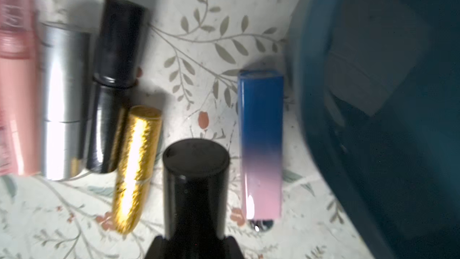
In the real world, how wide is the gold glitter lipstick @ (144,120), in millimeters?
The gold glitter lipstick @ (144,120): about 18mm.
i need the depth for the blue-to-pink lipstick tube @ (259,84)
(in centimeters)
Its depth is about 10.5cm.
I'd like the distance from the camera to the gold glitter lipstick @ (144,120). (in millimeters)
That's 120mm.
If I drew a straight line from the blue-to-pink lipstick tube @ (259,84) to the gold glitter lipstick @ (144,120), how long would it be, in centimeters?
Close to 5.7cm.
